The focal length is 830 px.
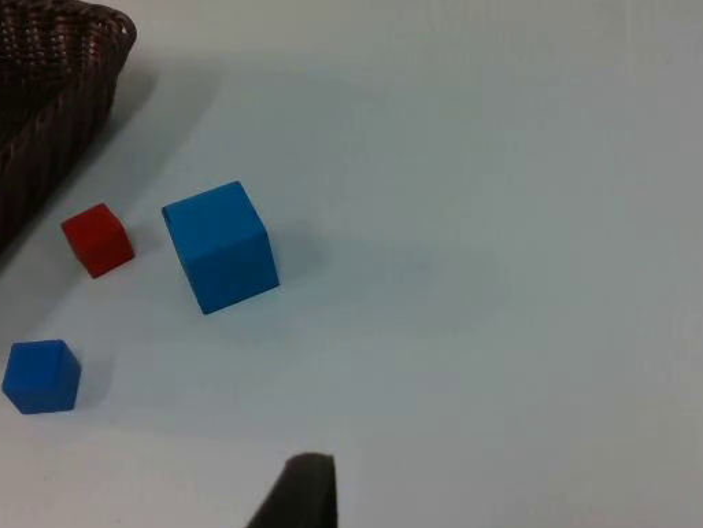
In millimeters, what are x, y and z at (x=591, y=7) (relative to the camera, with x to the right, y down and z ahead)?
(194, -208, 684)

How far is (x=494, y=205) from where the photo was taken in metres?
0.54

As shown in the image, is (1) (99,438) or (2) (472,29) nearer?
(1) (99,438)

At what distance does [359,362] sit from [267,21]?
35.6cm

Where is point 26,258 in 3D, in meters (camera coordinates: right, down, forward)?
(-0.206, -0.003, 0.540)

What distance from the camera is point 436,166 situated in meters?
0.57

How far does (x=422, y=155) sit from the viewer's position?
1.899ft

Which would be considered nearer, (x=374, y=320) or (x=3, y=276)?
(x=374, y=320)

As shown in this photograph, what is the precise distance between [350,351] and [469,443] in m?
0.09

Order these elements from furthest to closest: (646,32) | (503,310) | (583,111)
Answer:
(646,32) > (583,111) > (503,310)

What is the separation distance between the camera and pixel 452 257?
0.52 meters

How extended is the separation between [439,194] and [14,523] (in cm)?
31.5

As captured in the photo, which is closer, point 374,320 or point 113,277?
point 374,320

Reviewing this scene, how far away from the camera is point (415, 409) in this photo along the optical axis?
444mm

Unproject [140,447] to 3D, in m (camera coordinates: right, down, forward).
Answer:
(-0.111, 0.097, 0.441)

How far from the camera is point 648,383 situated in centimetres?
44.4

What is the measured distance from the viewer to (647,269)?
1.630ft

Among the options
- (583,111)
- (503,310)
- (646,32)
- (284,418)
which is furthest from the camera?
(646,32)

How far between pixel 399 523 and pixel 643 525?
0.378 feet

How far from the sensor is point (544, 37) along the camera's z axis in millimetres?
661

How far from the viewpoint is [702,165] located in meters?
0.55

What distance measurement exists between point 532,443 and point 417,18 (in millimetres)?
398

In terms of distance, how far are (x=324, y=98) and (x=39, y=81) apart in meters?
0.21
